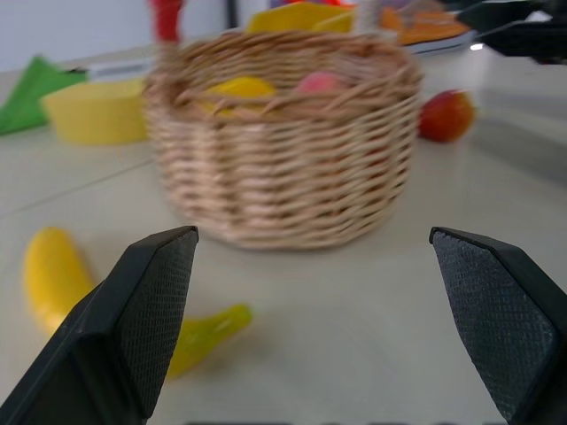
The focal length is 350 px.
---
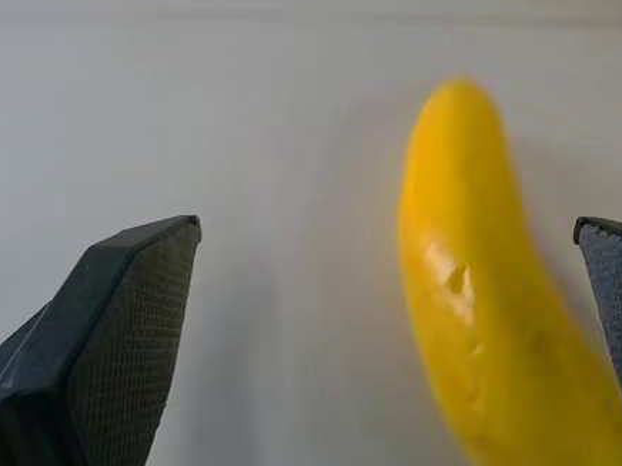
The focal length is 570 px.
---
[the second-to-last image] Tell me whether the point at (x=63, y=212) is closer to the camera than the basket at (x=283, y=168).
No
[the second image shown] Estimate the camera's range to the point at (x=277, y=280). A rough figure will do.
The camera is 6 inches from the point at (x=277, y=280).
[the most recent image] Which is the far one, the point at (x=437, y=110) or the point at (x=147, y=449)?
The point at (x=437, y=110).
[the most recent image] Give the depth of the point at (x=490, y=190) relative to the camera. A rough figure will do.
Around 6 inches.
